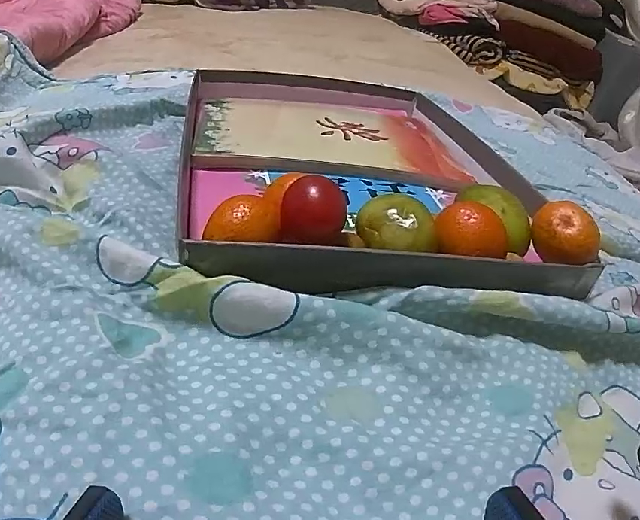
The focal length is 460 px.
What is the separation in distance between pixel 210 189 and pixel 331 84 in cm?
22.9

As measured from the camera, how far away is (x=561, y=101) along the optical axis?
158.8 centimetres

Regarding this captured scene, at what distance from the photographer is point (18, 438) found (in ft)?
0.378

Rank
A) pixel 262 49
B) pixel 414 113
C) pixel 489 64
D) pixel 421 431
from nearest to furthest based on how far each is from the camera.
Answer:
pixel 421 431 → pixel 414 113 → pixel 262 49 → pixel 489 64

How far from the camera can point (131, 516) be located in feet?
0.345

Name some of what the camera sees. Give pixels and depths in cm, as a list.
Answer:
- shallow grey tray (388, 275): 19.6 cm
- red fruit (313, 207): 18.8 cm
- light blue cartoon-print quilt (87, 361): 14.0 cm

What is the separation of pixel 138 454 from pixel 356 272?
0.112 metres

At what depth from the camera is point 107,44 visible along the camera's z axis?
27.96 inches

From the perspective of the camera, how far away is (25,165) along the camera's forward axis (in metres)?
0.239

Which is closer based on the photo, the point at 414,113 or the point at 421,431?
the point at 421,431

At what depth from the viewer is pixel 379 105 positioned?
0.459 meters

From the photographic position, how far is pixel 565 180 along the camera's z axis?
1.434 ft

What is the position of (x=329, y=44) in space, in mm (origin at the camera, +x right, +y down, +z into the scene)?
(21, -439, 861)

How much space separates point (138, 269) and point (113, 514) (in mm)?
104

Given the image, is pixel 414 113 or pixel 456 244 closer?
pixel 456 244

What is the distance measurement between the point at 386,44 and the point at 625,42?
51.20 inches

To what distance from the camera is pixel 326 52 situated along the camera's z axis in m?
0.771

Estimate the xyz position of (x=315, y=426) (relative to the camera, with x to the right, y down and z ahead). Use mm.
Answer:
(-1, 57, 151)
